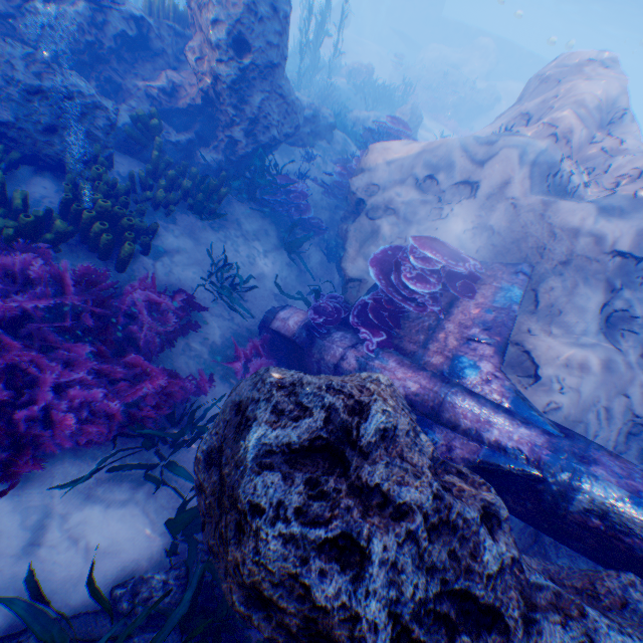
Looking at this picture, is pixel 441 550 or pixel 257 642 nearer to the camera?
pixel 441 550

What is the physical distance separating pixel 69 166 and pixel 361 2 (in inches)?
2055

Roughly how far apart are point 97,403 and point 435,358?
4.12 metres

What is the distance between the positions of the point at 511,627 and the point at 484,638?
16 centimetres

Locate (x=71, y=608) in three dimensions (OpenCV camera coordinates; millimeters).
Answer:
(-2183, 2508, 2811)

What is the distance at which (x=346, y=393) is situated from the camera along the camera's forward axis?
2.56 m

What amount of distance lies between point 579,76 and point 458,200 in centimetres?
615

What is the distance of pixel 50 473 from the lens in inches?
131

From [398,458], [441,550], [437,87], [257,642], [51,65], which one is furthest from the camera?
[437,87]

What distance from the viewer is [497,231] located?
20.5 ft

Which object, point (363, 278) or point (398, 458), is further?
point (363, 278)

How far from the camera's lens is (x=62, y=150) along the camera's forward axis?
17.6 ft

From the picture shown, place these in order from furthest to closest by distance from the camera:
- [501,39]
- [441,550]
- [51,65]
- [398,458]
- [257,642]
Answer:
[501,39]
[51,65]
[257,642]
[398,458]
[441,550]

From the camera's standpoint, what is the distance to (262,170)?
292 inches

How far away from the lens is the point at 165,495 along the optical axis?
154 inches

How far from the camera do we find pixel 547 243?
543 centimetres

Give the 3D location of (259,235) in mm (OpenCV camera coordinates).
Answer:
(-1548, -2152, 8055)

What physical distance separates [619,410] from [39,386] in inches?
298

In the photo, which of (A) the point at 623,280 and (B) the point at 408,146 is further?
(B) the point at 408,146

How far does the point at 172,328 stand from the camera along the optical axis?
4.82 metres

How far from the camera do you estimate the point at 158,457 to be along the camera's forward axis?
4.20 m

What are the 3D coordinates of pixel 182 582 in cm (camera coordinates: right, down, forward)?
(-133, 249, 308)

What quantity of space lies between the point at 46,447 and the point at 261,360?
3181 millimetres
